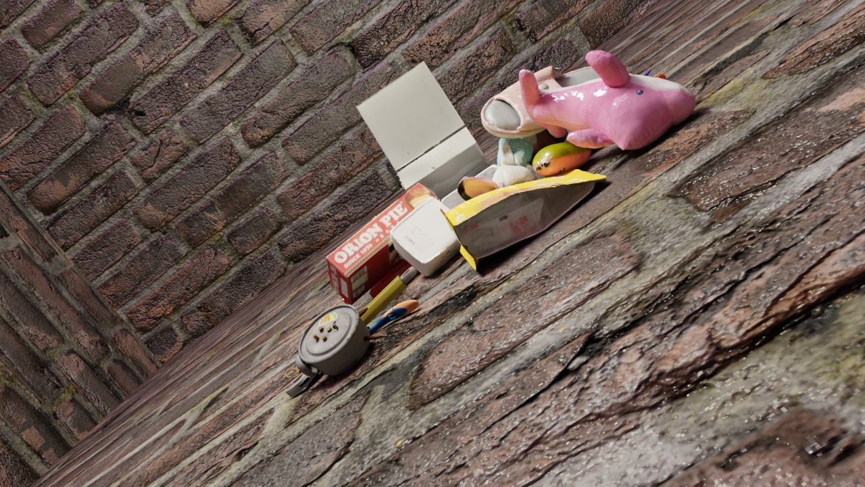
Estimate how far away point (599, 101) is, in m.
0.850
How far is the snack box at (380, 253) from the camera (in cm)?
115.2
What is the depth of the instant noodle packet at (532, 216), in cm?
91.1
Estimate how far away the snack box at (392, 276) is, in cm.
119.5
